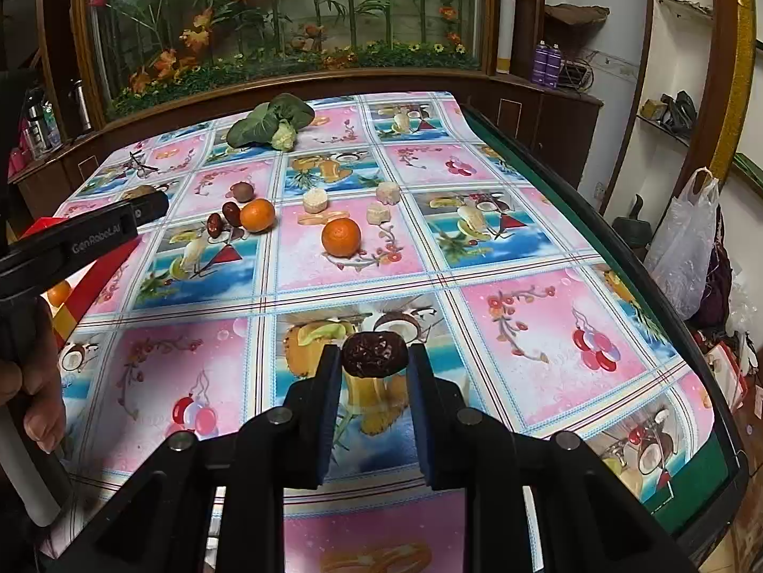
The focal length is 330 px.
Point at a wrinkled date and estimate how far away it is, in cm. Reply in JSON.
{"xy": [370, 354], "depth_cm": 11.4}
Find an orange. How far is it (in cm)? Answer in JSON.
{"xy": [341, 235], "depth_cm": 25.7}
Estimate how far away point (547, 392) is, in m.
0.174
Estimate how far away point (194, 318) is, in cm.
22.5
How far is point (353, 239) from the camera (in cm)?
26.0
